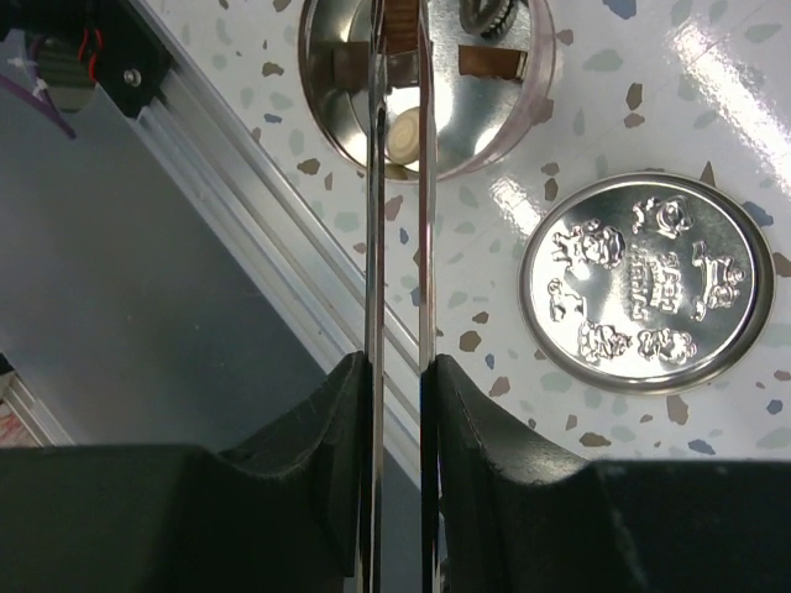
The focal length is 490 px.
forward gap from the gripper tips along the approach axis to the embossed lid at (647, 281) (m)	0.117
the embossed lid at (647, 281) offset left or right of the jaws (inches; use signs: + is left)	-5.8
